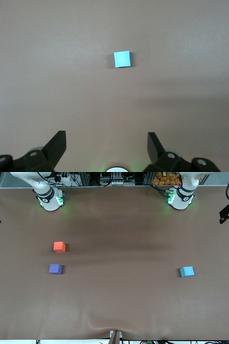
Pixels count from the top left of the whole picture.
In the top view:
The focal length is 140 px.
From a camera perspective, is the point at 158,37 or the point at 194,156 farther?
the point at 194,156

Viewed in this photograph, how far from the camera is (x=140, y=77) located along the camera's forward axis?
1.995ft

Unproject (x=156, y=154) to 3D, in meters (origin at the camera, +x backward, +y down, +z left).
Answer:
(-0.119, 0.058, -0.035)

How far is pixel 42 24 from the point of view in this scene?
1.963 ft

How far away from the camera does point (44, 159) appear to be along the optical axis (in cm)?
9.9

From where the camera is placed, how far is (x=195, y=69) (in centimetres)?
58.8

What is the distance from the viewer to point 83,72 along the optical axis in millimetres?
620

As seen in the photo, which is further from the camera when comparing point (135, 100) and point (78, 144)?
point (78, 144)

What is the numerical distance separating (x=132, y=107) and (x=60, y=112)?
0.338 m

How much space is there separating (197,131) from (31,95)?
78.7 cm

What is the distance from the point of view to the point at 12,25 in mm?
607

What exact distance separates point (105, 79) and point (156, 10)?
0.354 meters

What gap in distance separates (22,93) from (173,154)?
733mm

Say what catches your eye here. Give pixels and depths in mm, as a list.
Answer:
- blue block (122, 59): 544 mm

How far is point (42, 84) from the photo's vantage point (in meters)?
0.640

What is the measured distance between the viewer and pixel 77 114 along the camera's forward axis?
0.652m

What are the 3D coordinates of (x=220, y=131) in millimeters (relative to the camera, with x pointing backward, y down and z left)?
(-620, 196, -474)

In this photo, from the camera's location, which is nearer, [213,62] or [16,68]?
[213,62]
